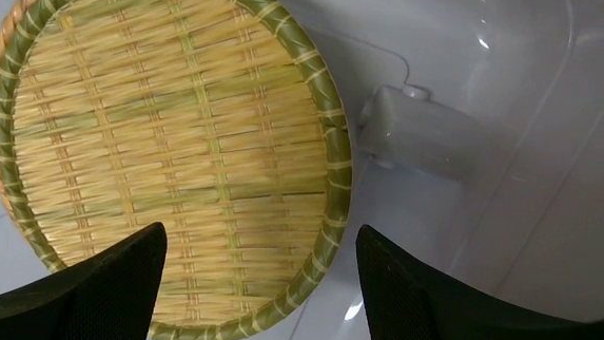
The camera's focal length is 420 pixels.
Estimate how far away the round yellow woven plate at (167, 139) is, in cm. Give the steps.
Real size ≈ 18.1 cm
Edges: (1, 25), (336, 249)
Size in pixels = √((336 - 1)² + (249 - 25)²) = 403 px
Distance = focal length × real size / size in pixels = 420 × 18.1 / 403 = 18.9 cm
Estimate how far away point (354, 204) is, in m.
0.203
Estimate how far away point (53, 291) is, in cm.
8.4
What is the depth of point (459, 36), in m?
0.171
